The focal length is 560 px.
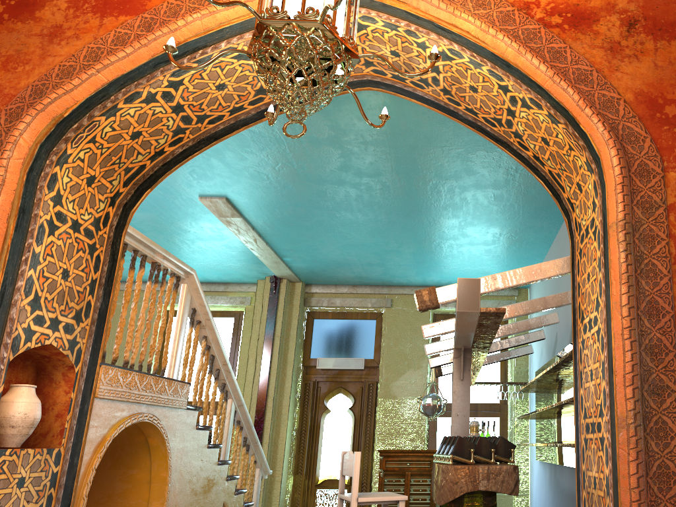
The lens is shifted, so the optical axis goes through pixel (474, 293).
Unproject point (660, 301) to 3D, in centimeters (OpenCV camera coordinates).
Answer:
(110, 4, 331)

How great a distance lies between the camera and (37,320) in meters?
3.56

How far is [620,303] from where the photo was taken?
3.25 meters

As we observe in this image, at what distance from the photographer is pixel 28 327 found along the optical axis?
137 inches

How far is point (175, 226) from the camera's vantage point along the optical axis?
8226 millimetres

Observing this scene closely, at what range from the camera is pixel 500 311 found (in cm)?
415

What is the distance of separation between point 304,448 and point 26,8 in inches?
332

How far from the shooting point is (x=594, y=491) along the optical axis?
142 inches

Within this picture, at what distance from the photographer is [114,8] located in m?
3.69

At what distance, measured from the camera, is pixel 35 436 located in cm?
383

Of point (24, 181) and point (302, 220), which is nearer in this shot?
point (24, 181)

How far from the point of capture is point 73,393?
3928mm

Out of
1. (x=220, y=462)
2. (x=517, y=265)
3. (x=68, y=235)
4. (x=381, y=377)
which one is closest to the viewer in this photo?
(x=68, y=235)

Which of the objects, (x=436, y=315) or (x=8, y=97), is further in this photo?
(x=436, y=315)

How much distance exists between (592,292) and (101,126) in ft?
11.6

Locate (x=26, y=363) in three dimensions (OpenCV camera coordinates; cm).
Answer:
(-304, 47, 383)

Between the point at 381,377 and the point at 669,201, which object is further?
the point at 381,377

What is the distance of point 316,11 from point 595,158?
1.97m

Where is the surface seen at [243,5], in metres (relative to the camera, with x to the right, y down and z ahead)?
(-0.97, -1.19, 2.32)

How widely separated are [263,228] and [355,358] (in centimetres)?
360

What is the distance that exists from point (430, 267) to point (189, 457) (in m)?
5.26

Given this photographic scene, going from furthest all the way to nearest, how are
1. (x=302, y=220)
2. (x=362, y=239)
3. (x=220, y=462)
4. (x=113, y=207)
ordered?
(x=362, y=239), (x=302, y=220), (x=220, y=462), (x=113, y=207)

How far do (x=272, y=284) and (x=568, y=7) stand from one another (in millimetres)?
8283
